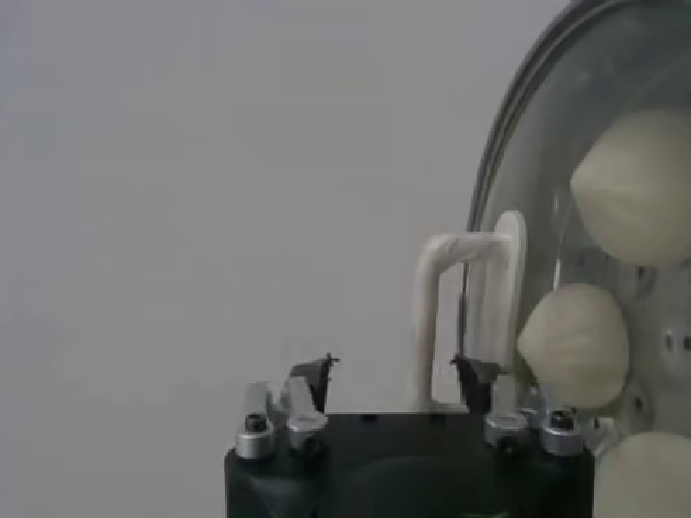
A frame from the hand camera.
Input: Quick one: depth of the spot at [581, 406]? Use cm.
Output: 28.1 cm
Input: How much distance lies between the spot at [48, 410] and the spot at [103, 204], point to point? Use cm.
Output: 23.5 cm
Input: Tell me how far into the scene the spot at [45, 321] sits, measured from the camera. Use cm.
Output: 52.1 cm
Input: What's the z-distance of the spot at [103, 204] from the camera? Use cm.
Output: 51.5 cm
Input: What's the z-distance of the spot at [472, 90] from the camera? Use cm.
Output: 51.4 cm
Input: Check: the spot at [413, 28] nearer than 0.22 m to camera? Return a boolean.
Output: false
